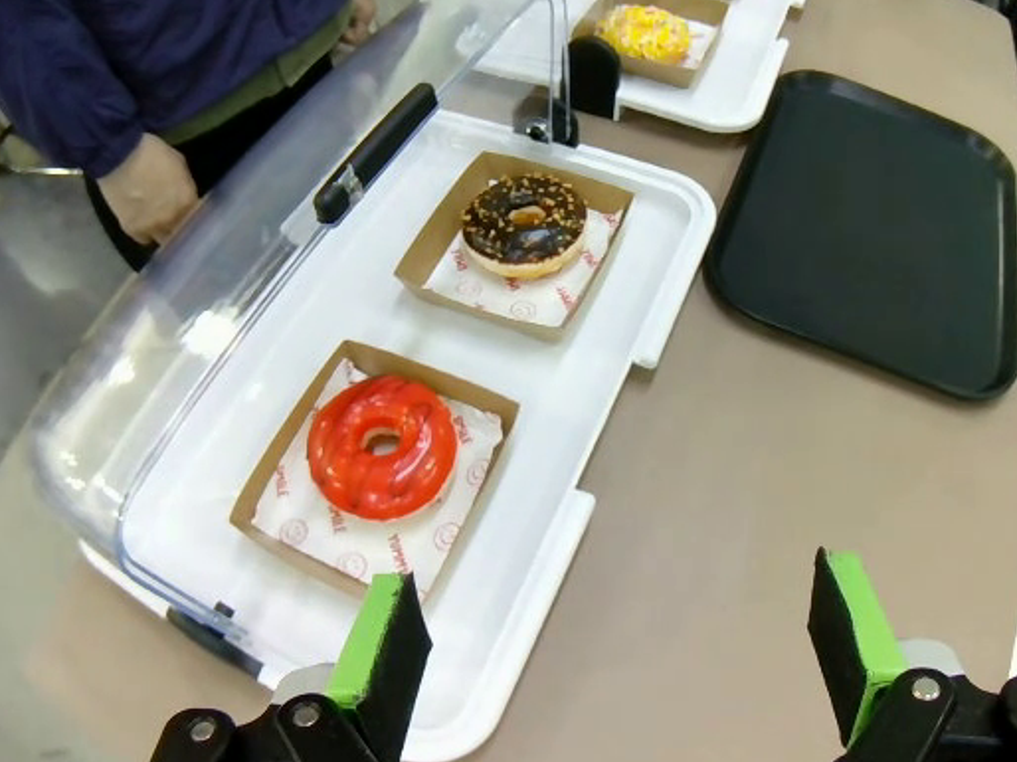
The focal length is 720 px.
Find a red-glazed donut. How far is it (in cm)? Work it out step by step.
Position in the image: (370, 485)
Edge pixels: (314, 482), (449, 415)
Apparent size = √((449 − 314)² + (482 − 415)²) = 151 px
Physical size ≈ 9.1 cm
Distance from the camera = focal length × physical size / apparent size = 720 × 9.1 / 151 = 43.4 cm
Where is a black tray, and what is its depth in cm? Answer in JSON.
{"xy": [863, 242], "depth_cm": 55.6}
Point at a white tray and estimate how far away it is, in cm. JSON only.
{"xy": [493, 594], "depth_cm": 39.6}
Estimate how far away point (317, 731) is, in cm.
8.9
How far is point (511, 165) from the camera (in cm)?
55.9
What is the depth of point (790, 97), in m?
0.66
